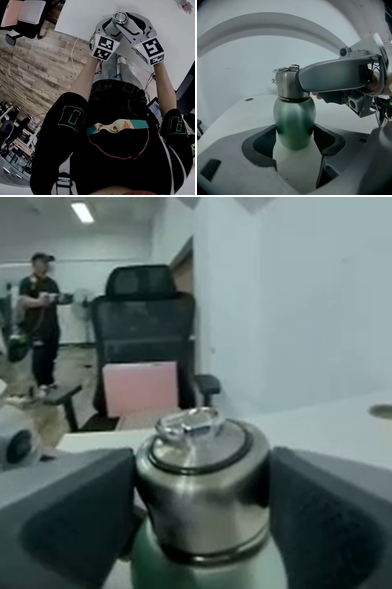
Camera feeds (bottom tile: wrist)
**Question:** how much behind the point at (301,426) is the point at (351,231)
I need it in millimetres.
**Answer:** Around 102 mm.

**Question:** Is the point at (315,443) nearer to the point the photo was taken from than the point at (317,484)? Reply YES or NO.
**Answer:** NO.

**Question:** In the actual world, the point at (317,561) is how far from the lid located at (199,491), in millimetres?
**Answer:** Around 42 mm.

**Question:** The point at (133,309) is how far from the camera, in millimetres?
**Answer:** Around 1302 mm.

